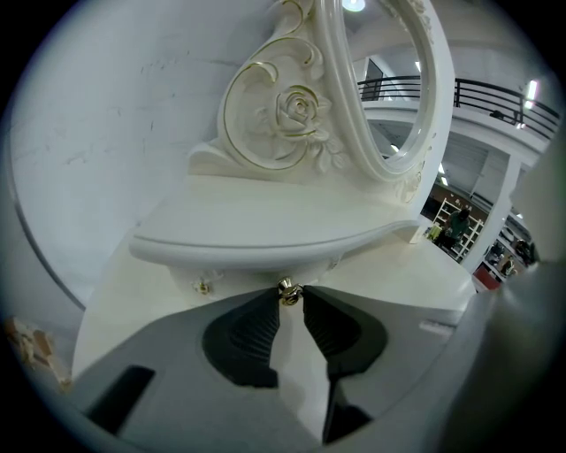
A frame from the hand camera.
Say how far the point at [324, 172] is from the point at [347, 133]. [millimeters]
Roughly 77 mm.
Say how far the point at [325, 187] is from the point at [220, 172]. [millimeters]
Roughly 168 mm.
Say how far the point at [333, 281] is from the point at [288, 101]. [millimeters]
Roughly 244 mm.
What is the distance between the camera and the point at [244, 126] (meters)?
Approximately 0.129 m.
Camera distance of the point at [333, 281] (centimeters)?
About 18.0 cm.
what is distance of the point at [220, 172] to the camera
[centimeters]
Roughly 15.0 cm.
